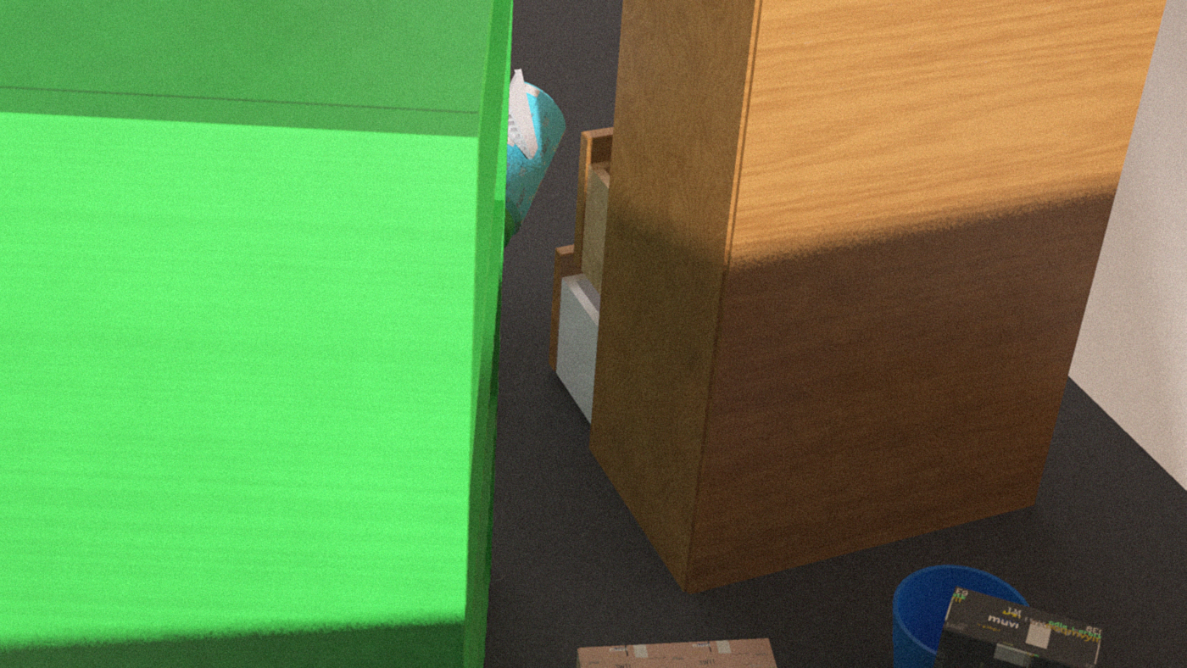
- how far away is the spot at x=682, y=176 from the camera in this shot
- about 116.8 cm
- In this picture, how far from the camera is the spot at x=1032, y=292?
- about 126.1 cm
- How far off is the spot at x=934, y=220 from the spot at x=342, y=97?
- about 67.2 cm
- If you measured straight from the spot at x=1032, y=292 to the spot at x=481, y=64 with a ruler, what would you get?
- about 73.8 cm
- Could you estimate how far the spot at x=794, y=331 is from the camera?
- about 119.0 cm
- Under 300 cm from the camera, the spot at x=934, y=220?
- yep
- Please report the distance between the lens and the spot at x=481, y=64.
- about 60.8 cm
